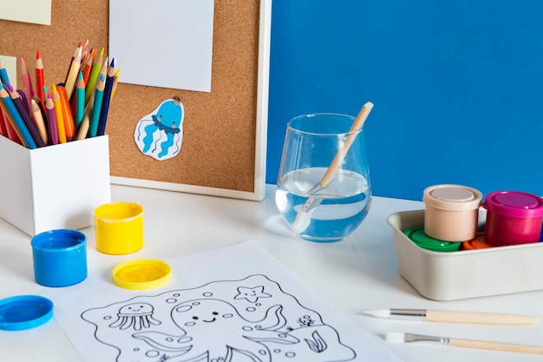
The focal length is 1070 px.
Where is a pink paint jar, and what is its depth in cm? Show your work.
Location: (451, 212)
Edge pixels: (431, 186), (471, 239)
Size in the image = √((471 - 431)² + (239 - 186)²) = 66 px
Physical size ≈ 5.6 cm
Depth = focal length × physical size / size in the image = 1070 × 5.6 / 66 = 90.8 cm
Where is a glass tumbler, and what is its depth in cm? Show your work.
Location: (311, 171)
Edge pixels: (323, 114), (323, 241)
Size in the image = 241 - 114 = 127 px
Physical size ≈ 11.7 cm
Depth = focal length × physical size / size in the image = 1070 × 11.7 / 127 = 98.6 cm
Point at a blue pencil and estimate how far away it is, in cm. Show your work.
Location: (106, 98)
Edge pixels: (100, 134), (114, 58)
Size in the image = √((114 - 100)² + (134 - 58)²) = 77 px
Physical size ≈ 7.1 cm
Depth = focal length × physical size / size in the image = 1070 × 7.1 / 77 = 98.7 cm
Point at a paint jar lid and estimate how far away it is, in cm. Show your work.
Location: (141, 273)
Edge pixels: (113, 276), (171, 272)
Size in the image = √((171 - 113)² + (276 - 272)²) = 58 px
Physical size ≈ 5.0 cm
Depth = focal length × physical size / size in the image = 1070 × 5.0 / 58 = 92.2 cm
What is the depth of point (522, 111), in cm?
105.3
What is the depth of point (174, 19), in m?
1.057
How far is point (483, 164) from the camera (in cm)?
108.1
